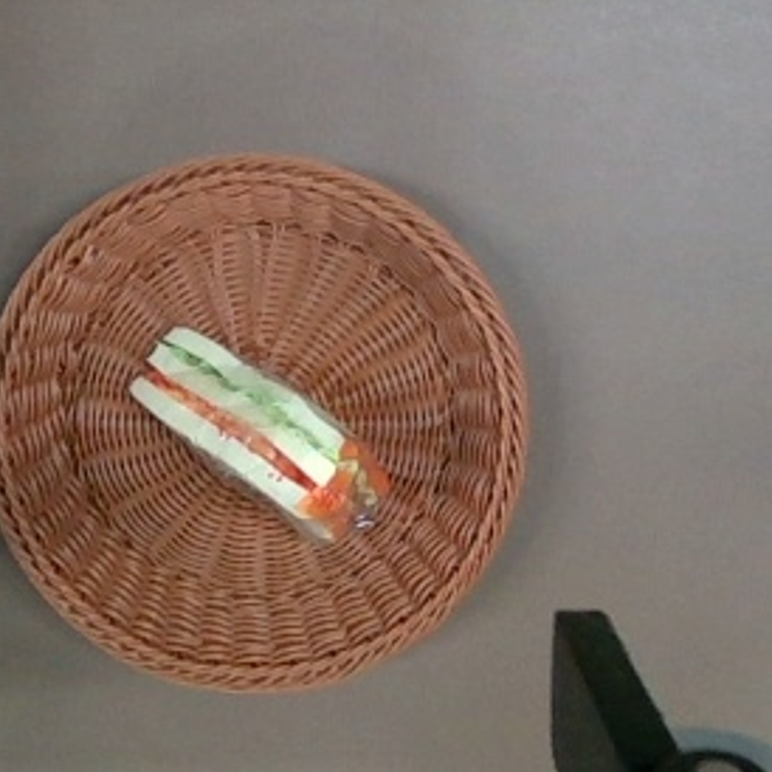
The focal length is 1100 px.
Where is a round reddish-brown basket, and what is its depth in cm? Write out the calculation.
Pixel: (46, 477)
Edges: (253, 156), (253, 691)
Size in pixels = 691 − 156 = 535 px
Actual size ≈ 29.4 cm
Distance = focal length × actual size / size in pixels = 1100 × 29.4 / 535 = 60.4 cm
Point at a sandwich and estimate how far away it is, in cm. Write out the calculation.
Pixel: (260, 429)
Edges: (232, 475), (295, 392)
Size in pixels = √((295 − 232)² + (475 − 392)²) = 104 px
Actual size ≈ 5.1 cm
Distance = focal length × actual size / size in pixels = 1100 × 5.1 / 104 = 53.9 cm
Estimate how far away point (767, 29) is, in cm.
62.1
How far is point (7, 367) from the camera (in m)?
0.58
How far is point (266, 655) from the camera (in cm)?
61.1
